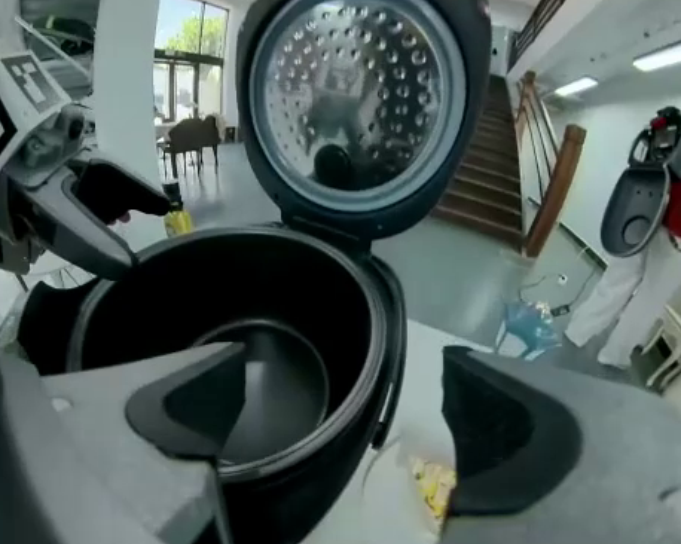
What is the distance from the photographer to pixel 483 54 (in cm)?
9.3

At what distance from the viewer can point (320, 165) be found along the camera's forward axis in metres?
0.225

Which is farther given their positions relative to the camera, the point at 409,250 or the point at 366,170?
the point at 409,250

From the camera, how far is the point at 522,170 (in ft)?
7.222

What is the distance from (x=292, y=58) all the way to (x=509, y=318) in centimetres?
37.3

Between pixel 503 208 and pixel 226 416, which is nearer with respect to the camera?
pixel 226 416

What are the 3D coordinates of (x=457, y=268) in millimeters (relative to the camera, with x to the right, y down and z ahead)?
(906, -9, 1634)

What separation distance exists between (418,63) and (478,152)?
10.656 feet

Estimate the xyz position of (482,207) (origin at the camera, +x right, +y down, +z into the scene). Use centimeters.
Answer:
(156.4, -66.3, 213.5)

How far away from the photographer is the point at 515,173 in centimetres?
221.2

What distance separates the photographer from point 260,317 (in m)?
0.224

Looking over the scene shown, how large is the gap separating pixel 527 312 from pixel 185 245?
353 mm

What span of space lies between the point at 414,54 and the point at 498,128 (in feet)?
12.915

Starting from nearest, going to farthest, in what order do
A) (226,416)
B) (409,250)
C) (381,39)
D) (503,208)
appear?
(226,416)
(381,39)
(409,250)
(503,208)

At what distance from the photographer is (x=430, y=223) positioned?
2.155 m

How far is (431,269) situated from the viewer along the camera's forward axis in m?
1.599

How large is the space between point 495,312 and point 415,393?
4.357 feet

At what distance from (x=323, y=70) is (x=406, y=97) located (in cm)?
8.8

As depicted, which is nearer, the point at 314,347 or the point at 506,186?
the point at 314,347

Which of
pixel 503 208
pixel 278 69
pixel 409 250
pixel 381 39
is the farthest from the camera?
pixel 503 208

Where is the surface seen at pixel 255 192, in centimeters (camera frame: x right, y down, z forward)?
(-102.8, -92.8, 244.2)

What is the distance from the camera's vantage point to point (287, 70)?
17.3cm

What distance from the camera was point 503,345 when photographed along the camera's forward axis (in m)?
0.230
